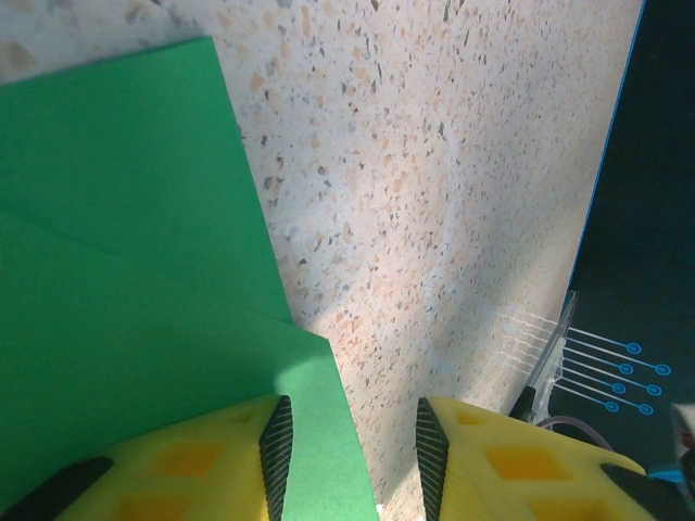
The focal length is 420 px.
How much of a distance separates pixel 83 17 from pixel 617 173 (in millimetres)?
597

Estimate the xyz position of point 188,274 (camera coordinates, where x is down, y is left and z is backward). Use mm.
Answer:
(2, 26, -70)

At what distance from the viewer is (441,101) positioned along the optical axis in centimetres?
12.6

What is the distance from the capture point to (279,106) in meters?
0.077

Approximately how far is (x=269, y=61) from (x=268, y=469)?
72 millimetres

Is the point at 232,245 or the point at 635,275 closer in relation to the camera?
the point at 232,245

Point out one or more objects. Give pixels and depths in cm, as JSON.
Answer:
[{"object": "layered green paper", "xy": [131, 327], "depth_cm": 6.4}]

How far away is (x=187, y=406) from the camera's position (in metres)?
0.075

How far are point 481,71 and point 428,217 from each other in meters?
0.054

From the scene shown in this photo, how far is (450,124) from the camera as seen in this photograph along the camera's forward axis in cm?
13.5

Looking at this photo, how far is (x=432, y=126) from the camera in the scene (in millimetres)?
126

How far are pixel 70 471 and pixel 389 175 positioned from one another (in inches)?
3.60

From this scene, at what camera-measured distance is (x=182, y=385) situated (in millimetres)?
74

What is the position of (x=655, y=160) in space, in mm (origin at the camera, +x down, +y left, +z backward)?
(-117, -361, -490)

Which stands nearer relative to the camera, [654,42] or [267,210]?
[267,210]

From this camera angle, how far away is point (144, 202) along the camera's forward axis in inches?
2.40

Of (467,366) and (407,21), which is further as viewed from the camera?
(467,366)

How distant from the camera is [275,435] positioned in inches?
3.13
